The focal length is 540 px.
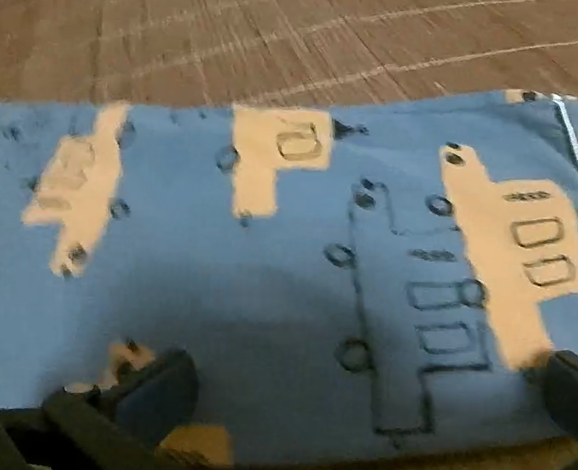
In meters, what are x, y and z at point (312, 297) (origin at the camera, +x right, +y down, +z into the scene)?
(0.007, 0.019, 0.165)

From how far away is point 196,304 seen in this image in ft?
0.551

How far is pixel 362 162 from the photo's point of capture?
0.661ft

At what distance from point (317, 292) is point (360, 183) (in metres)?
0.049

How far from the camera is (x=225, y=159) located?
206 millimetres

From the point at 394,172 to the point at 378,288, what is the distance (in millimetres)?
52

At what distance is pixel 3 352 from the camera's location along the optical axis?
162 mm

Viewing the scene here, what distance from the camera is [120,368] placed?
15.4cm

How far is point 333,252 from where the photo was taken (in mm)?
176

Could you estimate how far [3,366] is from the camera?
15.8 cm

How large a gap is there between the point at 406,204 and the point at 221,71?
0.139 meters

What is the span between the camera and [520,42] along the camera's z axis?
0.878ft

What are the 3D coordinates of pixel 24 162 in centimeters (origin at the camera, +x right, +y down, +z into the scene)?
(-12.5, -3.3, 23.0)

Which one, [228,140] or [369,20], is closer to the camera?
[228,140]

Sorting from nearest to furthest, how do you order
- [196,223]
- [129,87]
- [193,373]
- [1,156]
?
[193,373] < [196,223] < [1,156] < [129,87]

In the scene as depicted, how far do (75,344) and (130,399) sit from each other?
0.236 ft

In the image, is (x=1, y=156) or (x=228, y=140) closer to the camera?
(x=228, y=140)

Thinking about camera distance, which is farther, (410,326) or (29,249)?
(29,249)

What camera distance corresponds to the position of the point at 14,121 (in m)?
0.251

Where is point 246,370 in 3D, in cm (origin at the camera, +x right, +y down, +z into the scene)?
(-1.3, 3.8, 15.1)

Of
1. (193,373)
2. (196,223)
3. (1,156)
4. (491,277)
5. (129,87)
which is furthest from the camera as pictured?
(129,87)

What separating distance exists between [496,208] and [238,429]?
0.111 m

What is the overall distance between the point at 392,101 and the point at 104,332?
159 mm
